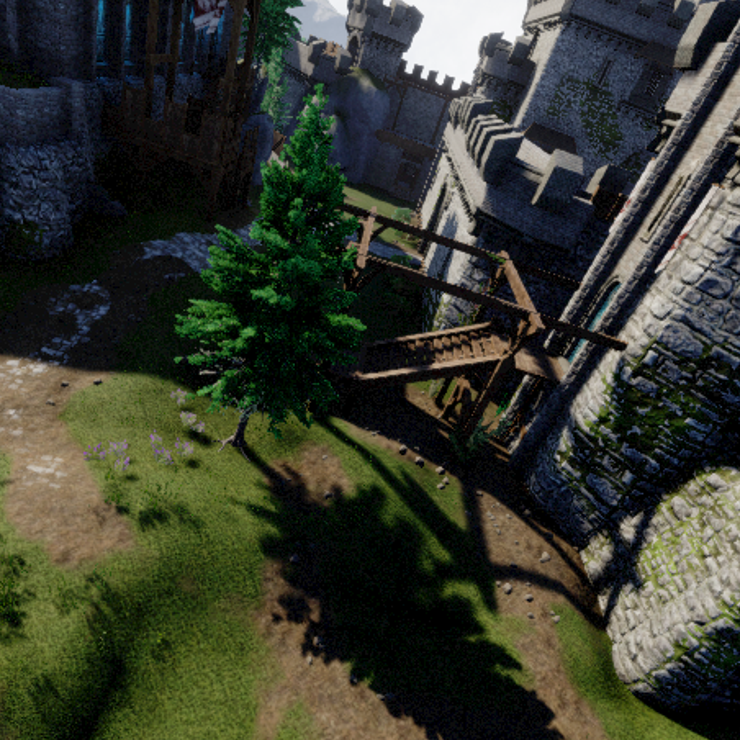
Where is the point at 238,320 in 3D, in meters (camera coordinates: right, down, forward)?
(-3.79, -1.36, 14.93)

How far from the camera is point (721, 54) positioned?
60.7 ft

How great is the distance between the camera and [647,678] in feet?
48.9

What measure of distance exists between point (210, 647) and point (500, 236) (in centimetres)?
2286

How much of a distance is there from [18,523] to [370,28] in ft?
210

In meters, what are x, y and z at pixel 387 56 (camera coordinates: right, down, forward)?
(1.69, -35.50, 64.35)

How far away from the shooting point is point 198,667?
12083 mm

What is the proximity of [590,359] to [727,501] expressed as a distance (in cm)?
655

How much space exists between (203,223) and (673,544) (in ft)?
85.3

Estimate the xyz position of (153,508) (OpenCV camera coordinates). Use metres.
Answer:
(-6.33, 4.05, 14.53)

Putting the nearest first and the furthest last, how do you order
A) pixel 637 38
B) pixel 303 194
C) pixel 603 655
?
pixel 303 194
pixel 603 655
pixel 637 38

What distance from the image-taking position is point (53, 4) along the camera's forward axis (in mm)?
23424

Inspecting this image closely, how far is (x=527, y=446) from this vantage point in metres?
22.4

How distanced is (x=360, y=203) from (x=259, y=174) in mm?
11987

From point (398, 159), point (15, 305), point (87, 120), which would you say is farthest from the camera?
point (398, 159)

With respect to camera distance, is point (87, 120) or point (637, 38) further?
point (637, 38)

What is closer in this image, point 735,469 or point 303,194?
point 303,194

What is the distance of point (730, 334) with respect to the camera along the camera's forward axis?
1622cm

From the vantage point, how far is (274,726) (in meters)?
11.5

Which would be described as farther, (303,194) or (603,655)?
(603,655)

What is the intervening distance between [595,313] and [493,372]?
16.1 feet

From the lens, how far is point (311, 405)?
20603 mm

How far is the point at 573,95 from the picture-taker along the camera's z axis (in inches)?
2128
